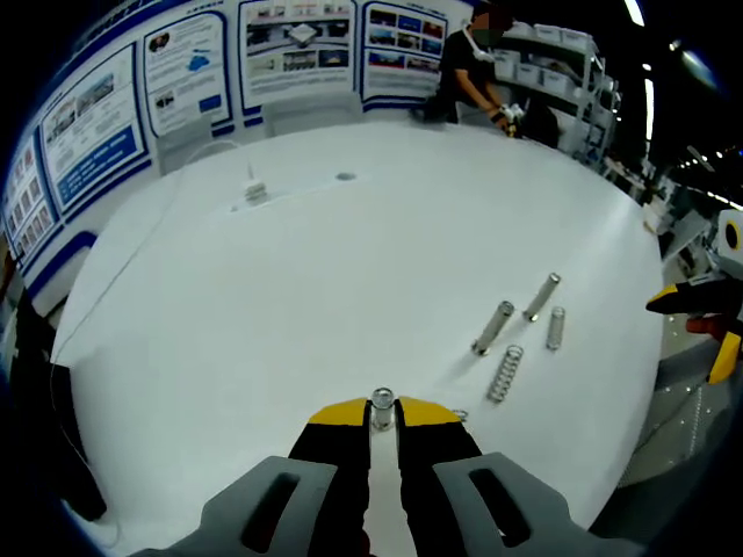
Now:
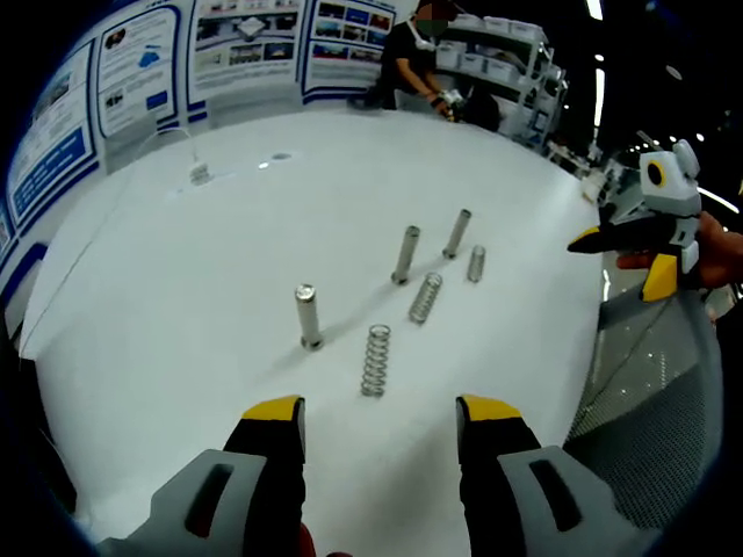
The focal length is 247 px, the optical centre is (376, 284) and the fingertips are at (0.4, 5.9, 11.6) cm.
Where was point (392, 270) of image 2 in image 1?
[474, 340]
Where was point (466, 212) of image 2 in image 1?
[552, 278]
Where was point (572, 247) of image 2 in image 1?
[651, 306]
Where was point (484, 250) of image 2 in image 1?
[564, 310]
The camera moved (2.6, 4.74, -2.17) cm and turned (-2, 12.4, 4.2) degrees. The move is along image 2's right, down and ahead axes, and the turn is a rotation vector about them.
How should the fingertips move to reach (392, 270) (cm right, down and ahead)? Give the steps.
In image 1: (474, 340)
Lens distortion: small
With the camera's turn undone = (474, 340) rotated by (2, -12.4, -4.2) degrees = (419, 323)
Parallax in y = 323 - 270 = 53 px
Pixels from centre = 323 - 284 = 39 px
Depth = (focal length * move down - pixels from centre * move ahead) / parallax = (247 * 4.74 - 39 * (-2.17)) / 53 = (1170.78 - (-84.63)) / 53 = 1255.41 / 53 = 23.7 cm
Right of the camera = (x - centre x) * depth / focal length = (392 - 376) * 23.7 / 247 = 1.5 cm
Down from the camera = (y - centre y) * depth / focal length = (270 - 284) * 23.7 / 247 = -1.3 cm
Offset = (right, down, depth) - fingertips = (1.5, -1.3, 23.7) - (0.4, 5.9, 11.6) = (1.1, -7.2, 12.1) cm
If I closed now, would that point be between the fingertips? no
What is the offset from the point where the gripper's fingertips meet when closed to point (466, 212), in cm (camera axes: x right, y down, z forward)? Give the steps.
In image 1: (552, 278)
Lens distortion: noticeable, but triangulation still works here
With the camera's turn undone = (552, 278) rotated by (2, -12.4, -4.2) degrees = (480, 261)
Parallax in y = 261 - 212 = 49 px
Pixels from centre = 261 - 284 = -23 px
Depth = (focal length * move down - pixels from centre * move ahead) / parallax = (247 * 4.74 - (-23) * (-2.17)) / 49 = (1170.78 - 49.91) / 49 = 1120.87 / 49 = 22.9 cm
Right of the camera ≈ 9.0 cm
Down from the camera ≈ -7.2 cm
Offset = (right, down, depth) - fingertips = (9.0, -7.2, 22.9) - (0.4, 5.9, 11.6) = (8.6, -13.1, 11.3) cm
If I closed now, would that point be between the fingertips? no
